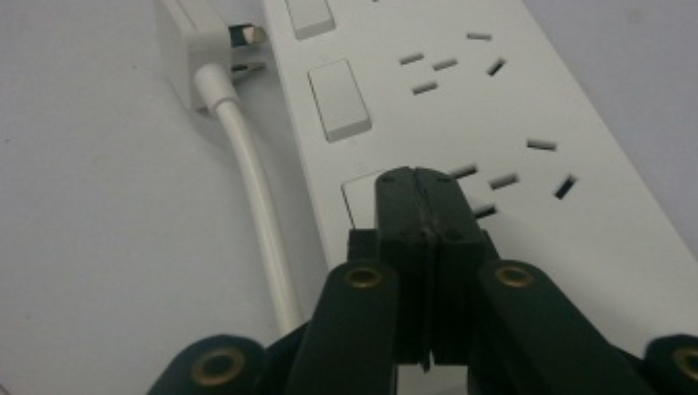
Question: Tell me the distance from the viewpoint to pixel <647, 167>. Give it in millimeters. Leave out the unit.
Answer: 142

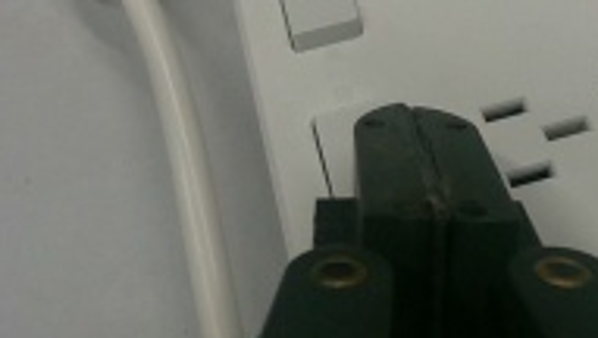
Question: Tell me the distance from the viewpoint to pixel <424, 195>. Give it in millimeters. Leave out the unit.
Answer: 80

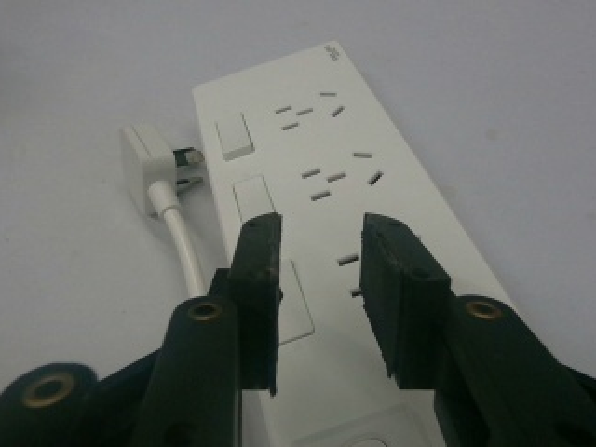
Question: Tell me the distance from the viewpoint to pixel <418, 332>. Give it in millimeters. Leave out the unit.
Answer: 75

